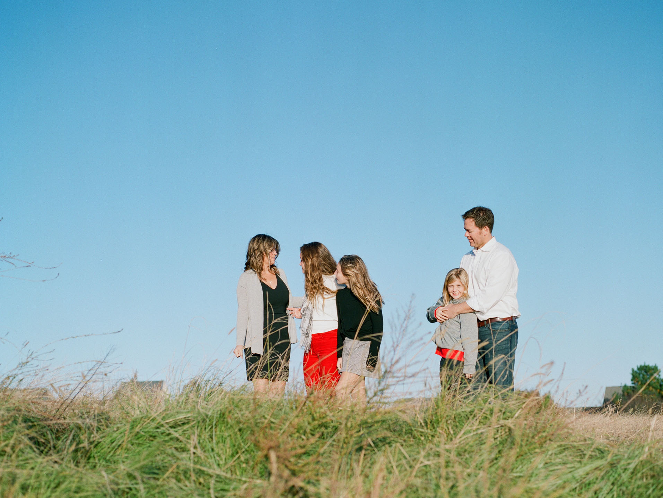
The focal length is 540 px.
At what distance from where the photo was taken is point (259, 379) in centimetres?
468

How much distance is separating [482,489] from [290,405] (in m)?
1.32

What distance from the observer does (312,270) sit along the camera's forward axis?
5.66 m

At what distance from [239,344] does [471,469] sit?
3206mm

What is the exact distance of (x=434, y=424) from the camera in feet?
11.1

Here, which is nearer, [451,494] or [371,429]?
[451,494]

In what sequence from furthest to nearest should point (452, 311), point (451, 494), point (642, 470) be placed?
point (452, 311) → point (642, 470) → point (451, 494)

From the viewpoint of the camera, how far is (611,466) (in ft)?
10.6

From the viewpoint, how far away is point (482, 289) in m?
5.14

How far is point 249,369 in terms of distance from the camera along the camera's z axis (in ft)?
16.4

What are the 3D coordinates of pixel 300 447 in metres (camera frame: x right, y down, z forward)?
(-0.17, 1.09, 2.93)

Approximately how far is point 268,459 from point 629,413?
7830mm

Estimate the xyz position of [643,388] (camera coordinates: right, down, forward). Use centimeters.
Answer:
(197, 88, 339)

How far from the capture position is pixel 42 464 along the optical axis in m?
2.75

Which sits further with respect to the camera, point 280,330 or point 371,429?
point 280,330

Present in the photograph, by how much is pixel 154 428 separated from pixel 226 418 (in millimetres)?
459

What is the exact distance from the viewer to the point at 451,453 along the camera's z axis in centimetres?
309

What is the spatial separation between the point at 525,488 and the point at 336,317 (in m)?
2.97

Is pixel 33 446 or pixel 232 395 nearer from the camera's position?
pixel 33 446

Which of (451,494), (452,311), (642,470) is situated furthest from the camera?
(452,311)

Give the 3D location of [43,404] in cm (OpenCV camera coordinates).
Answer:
(-198, 107, 367)

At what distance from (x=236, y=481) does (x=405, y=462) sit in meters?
0.91

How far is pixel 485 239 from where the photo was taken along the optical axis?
5.52m
